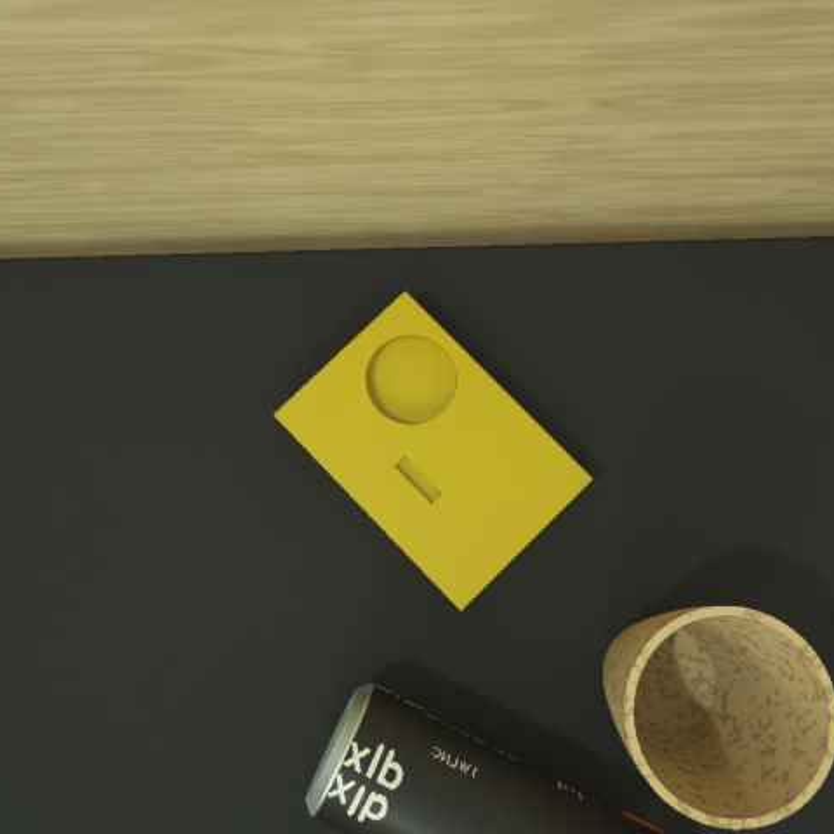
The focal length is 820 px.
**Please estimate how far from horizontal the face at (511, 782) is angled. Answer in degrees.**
52

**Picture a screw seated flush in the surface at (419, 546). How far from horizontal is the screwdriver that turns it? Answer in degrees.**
90

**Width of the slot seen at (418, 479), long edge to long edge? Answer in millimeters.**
6

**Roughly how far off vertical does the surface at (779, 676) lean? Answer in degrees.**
9

